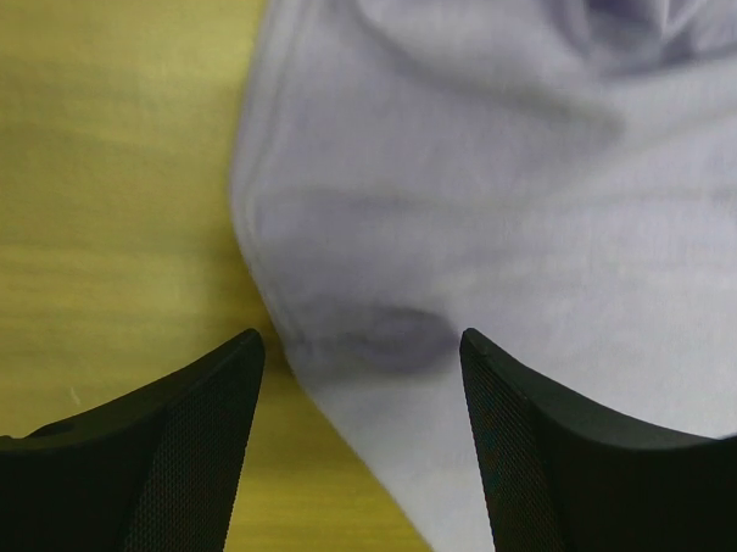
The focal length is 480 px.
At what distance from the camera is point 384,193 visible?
0.143 meters

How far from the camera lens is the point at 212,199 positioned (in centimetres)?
13.9

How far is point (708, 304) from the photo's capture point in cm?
16.8

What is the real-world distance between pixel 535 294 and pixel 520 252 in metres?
0.016

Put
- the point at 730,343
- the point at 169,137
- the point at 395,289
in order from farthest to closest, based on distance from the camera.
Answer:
the point at 730,343, the point at 395,289, the point at 169,137

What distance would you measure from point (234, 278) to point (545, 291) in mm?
102

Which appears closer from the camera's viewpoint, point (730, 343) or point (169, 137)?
point (169, 137)

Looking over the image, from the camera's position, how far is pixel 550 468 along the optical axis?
0.237 feet

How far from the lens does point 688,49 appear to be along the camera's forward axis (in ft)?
0.460

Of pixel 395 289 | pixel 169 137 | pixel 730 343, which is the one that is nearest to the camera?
pixel 169 137

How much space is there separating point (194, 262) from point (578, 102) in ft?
0.410

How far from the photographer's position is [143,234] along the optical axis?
140mm

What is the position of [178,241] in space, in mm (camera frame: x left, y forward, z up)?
(56, 142, 10)

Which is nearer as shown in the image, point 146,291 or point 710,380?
point 146,291

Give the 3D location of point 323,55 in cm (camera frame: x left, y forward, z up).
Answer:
(1.2, 13.1, 6.0)

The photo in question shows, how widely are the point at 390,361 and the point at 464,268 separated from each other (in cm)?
4.0

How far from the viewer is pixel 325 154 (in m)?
0.138

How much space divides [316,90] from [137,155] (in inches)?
2.08

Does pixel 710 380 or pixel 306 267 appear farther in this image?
pixel 710 380

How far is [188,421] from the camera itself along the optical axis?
0.307 feet

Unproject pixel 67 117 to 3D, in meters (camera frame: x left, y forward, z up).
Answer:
(0.081, 0.129, 0.042)

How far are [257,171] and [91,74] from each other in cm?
4.8

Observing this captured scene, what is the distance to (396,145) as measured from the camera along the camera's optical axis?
140mm
